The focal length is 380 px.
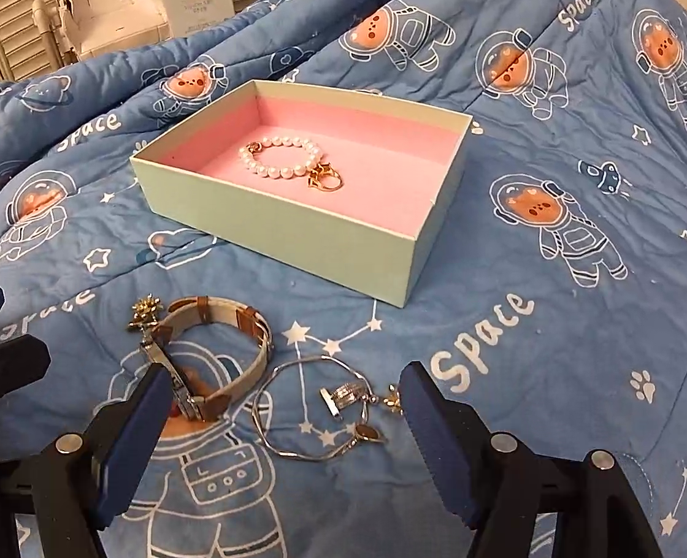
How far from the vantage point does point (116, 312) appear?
0.623ft

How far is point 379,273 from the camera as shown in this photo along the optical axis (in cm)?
18.6

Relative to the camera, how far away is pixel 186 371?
0.168 meters

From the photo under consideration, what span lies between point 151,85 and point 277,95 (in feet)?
0.498

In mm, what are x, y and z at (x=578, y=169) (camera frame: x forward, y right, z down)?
(289, 221, -96)

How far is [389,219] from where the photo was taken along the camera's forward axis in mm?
246

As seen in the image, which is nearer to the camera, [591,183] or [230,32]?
[591,183]

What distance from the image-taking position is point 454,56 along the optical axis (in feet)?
1.027

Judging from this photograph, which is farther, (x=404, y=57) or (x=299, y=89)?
(x=404, y=57)

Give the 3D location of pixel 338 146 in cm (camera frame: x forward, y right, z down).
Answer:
(30.5, -0.2, -11.1)

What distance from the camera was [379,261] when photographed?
179 mm

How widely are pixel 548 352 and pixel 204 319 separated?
0.592ft

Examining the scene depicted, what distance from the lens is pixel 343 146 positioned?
1.005ft

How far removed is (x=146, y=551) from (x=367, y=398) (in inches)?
4.57

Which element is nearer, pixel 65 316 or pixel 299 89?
pixel 65 316

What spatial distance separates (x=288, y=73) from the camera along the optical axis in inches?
14.32

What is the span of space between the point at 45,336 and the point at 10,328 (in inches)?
1.35
